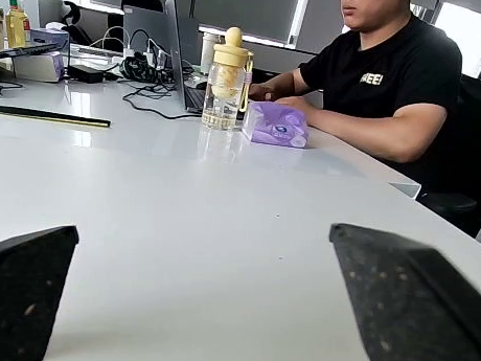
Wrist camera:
the bottle at 226,99 distance to camera: 0.65 m.
the purple tissue box distance to camera: 0.64 m.
the purple tissue box tip-to-tip length: 0.13 m.
the purple tissue box breadth: 0.09 m.
